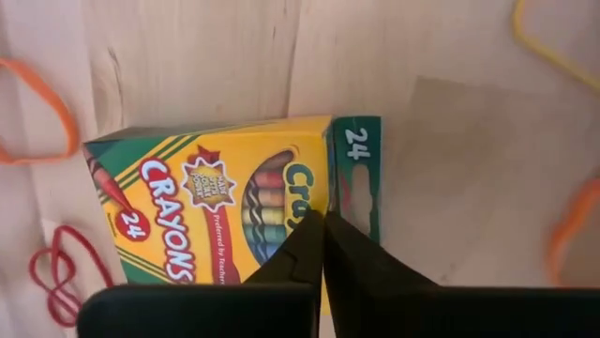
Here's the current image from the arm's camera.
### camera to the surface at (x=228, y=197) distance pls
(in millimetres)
109

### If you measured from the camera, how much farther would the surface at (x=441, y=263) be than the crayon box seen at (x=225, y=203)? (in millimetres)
22

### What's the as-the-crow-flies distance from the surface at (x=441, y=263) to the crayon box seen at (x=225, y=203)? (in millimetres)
96

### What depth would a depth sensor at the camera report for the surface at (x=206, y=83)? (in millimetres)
126

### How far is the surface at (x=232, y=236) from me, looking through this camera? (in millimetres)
114

